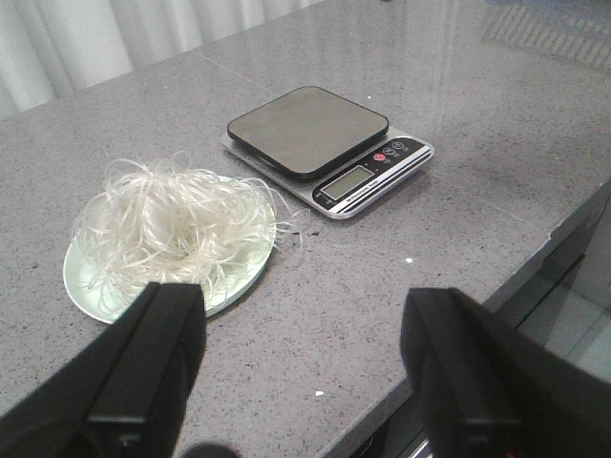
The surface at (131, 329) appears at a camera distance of 4 inches.
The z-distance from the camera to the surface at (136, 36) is 30 inches.
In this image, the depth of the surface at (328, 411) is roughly 12 inches.
